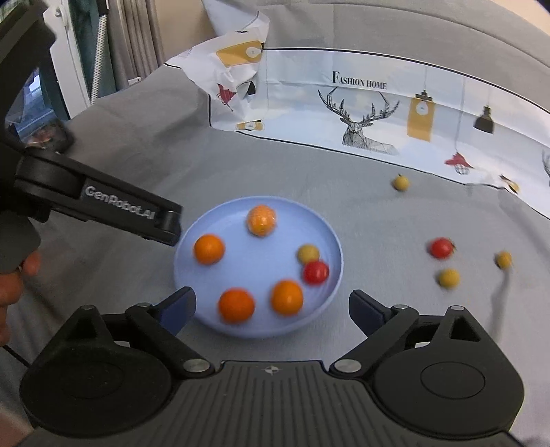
A crop window starts centred on the image; to move it farther from the yellow fruit located at 449,276, should it slide right or left?
a: right
b: left
b
If the yellow fruit located at 449,276 is towed to the left on screen, is it being pulled toward the orange located at 287,297?
a: yes
b: no
a
With the orange located at 287,297 in the right hand and the light blue plate located at 253,263 in the left, each pinched across its width, which hand has the larger gap between its fingers, right arm or left arm?
a: left arm
b: right arm
a
Set down on a tray, which would leave less free space on it, the light blue plate located at 253,263 or the orange located at 287,297?
a: the orange
b: the light blue plate
b
